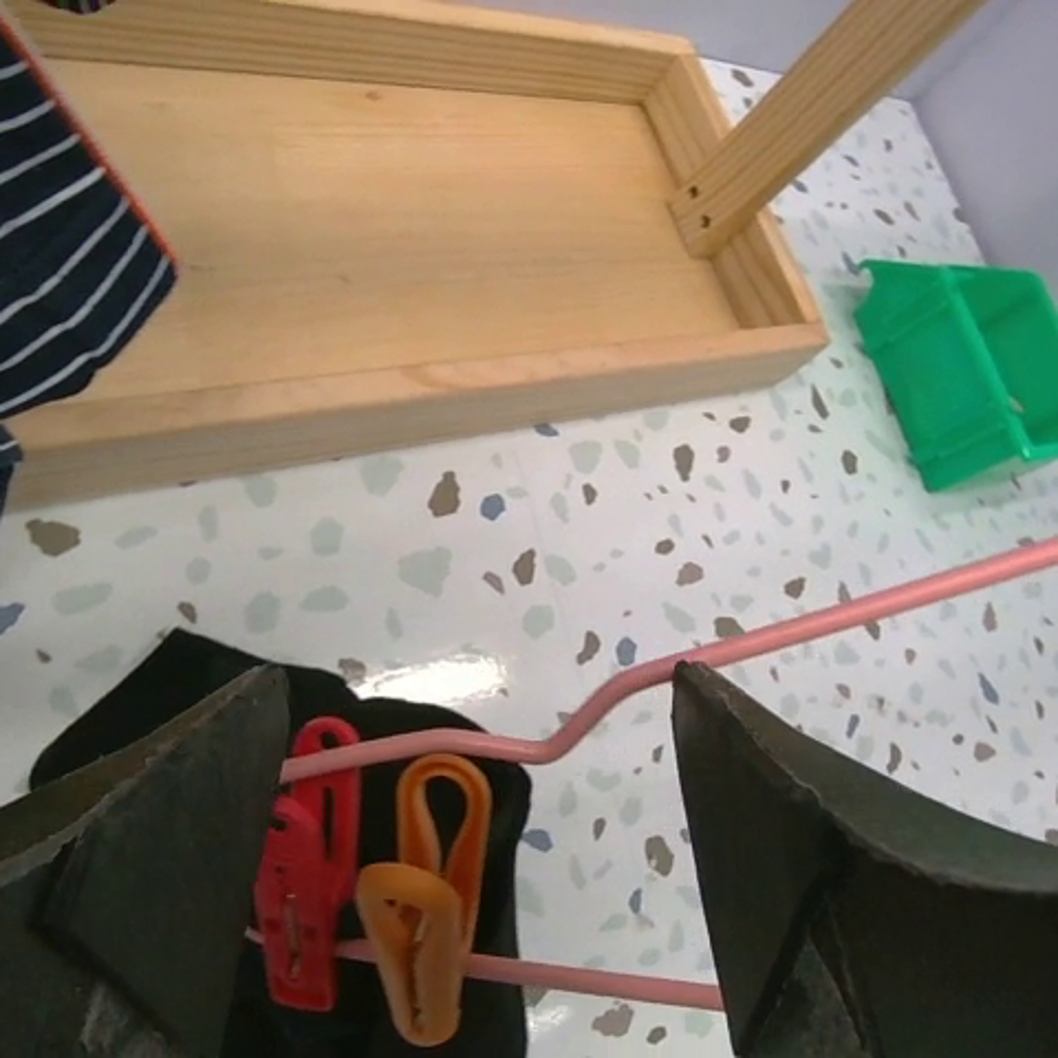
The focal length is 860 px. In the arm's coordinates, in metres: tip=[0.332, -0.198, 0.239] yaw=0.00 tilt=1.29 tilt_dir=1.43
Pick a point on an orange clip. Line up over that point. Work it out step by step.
Orange clip: pixel (411, 931)
Going straight down, the gripper lands at: (258, 809)
Offset right in the picture ~ -0.002 m
Offset up in the picture ~ -0.040 m
Picture right, in the arm's axes = (cos(yaw), sin(yaw)) = (cos(0.00), sin(0.00)) = (1.000, 0.000)
Picture up, in the arm's axes = (-sin(yaw), cos(yaw)) = (0.000, 1.000)
Move = offset right * picture right + offset up * picture up = -0.002 * (1.000, 0.000) + (-0.040) * (0.000, 1.000) = (-0.002, -0.040) m
Goal = tip + move = (0.332, -0.198) + (-0.002, -0.040) = (0.330, -0.238) m
Length of the move = sqrt((-0.002)**2 + (-0.040)**2) = 0.040 m
Already lined up (within 0.02 m)? 0.040 >= 0.02, so no
